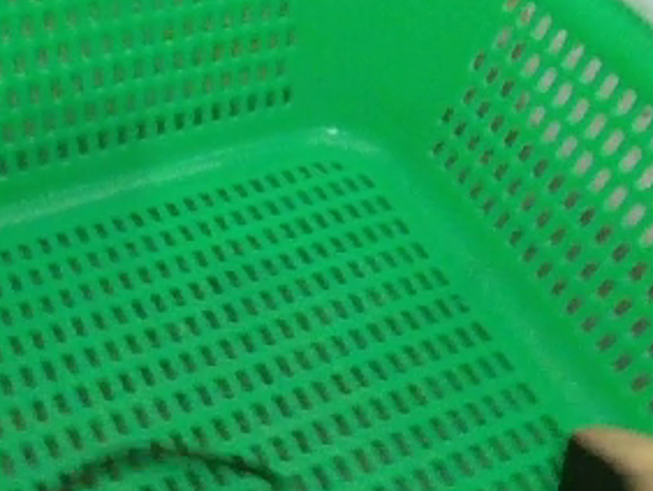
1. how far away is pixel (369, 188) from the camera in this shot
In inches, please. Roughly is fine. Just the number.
13
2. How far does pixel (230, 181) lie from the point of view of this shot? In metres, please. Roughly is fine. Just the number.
0.32
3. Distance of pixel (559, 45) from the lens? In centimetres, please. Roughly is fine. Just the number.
28
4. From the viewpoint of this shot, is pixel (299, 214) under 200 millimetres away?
No.
